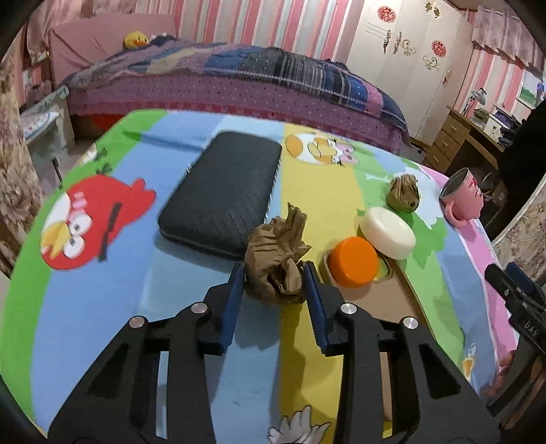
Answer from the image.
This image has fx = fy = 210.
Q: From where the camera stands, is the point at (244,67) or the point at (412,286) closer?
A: the point at (412,286)
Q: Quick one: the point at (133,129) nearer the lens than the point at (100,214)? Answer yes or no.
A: no
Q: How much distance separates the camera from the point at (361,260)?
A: 14.7 cm
